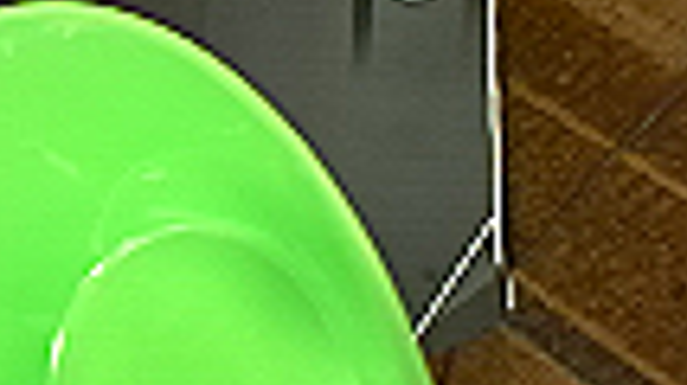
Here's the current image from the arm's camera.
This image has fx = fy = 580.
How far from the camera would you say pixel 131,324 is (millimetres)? 170
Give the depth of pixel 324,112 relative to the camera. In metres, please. 0.439
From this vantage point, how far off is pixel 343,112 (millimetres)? 436
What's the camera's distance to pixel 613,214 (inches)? 26.2
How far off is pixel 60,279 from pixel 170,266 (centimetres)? 3.7
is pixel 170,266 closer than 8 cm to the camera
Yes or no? No
